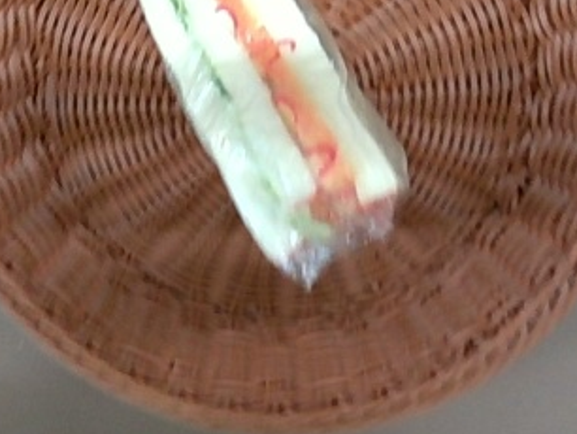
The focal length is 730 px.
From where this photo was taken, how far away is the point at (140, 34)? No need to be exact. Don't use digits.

Thirty-one centimetres.

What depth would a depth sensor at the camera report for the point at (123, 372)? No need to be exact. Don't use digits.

Thirty-three centimetres.

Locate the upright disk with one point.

No upright disk visible.

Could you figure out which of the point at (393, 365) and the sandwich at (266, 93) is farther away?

The point at (393, 365).

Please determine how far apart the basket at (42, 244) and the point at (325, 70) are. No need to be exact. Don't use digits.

Seventeen centimetres.

